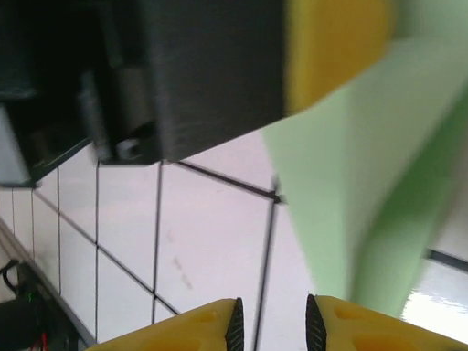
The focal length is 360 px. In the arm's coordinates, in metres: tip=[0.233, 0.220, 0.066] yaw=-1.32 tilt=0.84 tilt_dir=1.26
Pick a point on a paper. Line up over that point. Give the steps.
Paper: pixel (396, 170)
Going straight down, the gripper lands at: (380, 267)
Offset right in the image ≈ 0.007 m
Offset up in the image ≈ 0.036 m
Image right, in the arm's axes = (cos(yaw), sin(yaw)) = (cos(-1.32), sin(-1.32)) = (0.248, -0.969)
Image up, in the arm's axes = (-sin(yaw), cos(yaw)) = (0.969, 0.248)
Move = offset right × image right + offset up × image up = 0.007 × (0.248, -0.969) + 0.036 × (0.969, 0.248) = (0.037, 0.002) m
Goal = tip + move = (0.233, 0.220) + (0.037, 0.002) = (0.270, 0.222) m
Distance to move = √(0.037² + 0.002²) = 0.037 m
Lined up already (within 0.02 m)? 0.037 ≥ 0.02, so no
